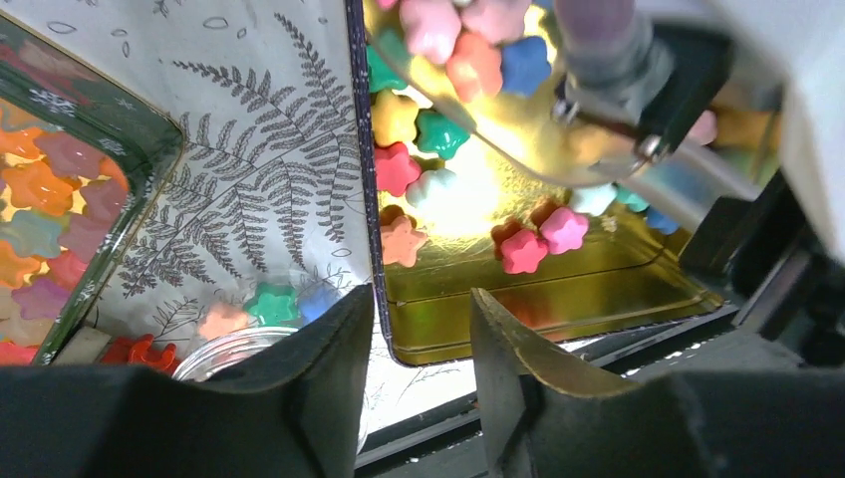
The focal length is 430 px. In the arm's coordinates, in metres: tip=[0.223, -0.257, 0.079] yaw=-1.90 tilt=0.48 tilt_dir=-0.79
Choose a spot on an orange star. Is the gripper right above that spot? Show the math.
Orange star: at (403, 239)
Where the gripper would land: (392, 232)
Offset right in the image ≈ 0.006 m
Offset up in the image ≈ -0.004 m
Image right, in the arm's axes = (cos(yaw), sin(yaw)) = (cos(-1.90), sin(-1.90)) = (-0.323, -0.946)
Image up, in the arm's axes = (-sin(yaw), cos(yaw)) = (0.946, -0.323)
Move = offset right · image right + offset up · image up = 0.006 · (-0.323, -0.946) + (-0.004) · (0.946, -0.323) = (-0.006, -0.004) m
Goal = tip + move = (0.223, -0.257) + (-0.006, -0.004) = (0.217, -0.261) m
Length of the move = √((-0.006)² + (-0.004)²) = 0.007 m
Lined up (within 0.02 m)? 0.007 < 0.02, so yes
